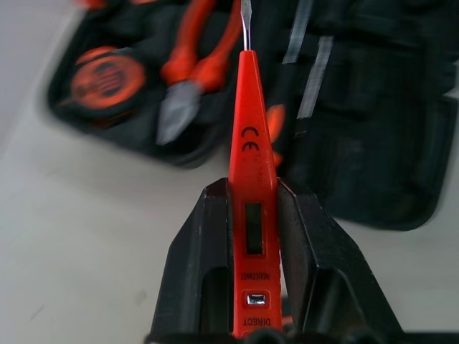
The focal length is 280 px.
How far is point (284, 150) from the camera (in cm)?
19.5
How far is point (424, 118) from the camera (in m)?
0.202
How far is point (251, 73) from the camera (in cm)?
9.5
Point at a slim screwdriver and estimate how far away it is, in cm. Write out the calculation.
Location: (249, 173)
Opposite edges: (230, 169), (274, 167)
Size in the image = √((274 − 230)² + (169 − 167)²) = 44 px
Real size ≈ 1.4 cm
Depth = focal length × real size ÷ size in the image = 280 × 1.4 ÷ 44 = 8.9 cm
